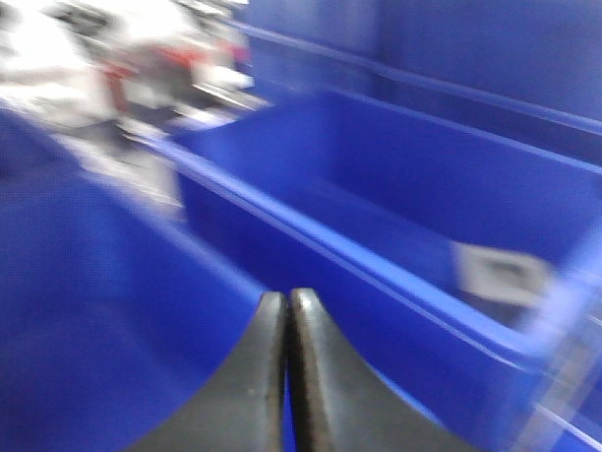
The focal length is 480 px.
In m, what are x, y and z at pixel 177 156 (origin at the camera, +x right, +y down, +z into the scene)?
(-0.147, -0.083, 0.570)

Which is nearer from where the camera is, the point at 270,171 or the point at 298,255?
the point at 298,255

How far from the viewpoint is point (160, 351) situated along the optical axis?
1.696ft

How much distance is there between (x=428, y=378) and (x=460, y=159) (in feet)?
1.151

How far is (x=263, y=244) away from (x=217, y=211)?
0.261ft

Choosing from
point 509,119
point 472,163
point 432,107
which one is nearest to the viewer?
point 472,163

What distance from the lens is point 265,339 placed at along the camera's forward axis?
0.317 feet

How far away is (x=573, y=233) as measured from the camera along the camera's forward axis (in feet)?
1.962

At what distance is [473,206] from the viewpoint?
677 mm

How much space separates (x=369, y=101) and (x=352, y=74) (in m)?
0.274

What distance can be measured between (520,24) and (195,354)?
0.626 metres

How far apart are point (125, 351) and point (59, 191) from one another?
17.7cm

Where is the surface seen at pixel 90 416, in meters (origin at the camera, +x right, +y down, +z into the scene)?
(-0.191, 0.171, 0.448)

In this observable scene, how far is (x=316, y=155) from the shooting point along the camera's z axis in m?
0.794

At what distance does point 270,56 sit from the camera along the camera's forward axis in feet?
3.654

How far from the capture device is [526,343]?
1.114ft

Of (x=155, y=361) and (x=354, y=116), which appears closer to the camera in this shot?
(x=155, y=361)

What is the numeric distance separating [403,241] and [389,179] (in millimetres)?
132

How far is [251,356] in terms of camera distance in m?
0.090

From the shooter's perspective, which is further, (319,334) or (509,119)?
(509,119)

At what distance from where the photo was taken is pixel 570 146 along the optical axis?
70.9cm

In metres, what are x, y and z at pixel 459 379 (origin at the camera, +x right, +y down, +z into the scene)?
(0.121, 0.117, 0.388)

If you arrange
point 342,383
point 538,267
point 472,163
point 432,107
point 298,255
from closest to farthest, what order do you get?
point 342,383, point 298,255, point 538,267, point 472,163, point 432,107
